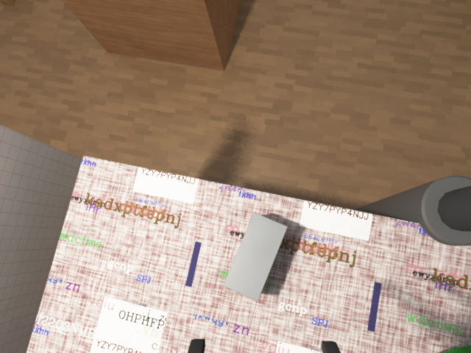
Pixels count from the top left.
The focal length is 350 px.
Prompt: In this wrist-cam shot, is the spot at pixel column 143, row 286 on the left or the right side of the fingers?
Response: left

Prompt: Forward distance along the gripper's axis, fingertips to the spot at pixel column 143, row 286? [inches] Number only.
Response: 11.9

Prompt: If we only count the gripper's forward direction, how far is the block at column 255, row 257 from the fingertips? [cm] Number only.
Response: 25.1

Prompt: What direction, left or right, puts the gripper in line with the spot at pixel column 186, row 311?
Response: left

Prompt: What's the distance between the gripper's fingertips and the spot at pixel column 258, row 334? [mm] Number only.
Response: 329

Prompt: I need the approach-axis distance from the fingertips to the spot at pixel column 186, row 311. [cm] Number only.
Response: 28.7

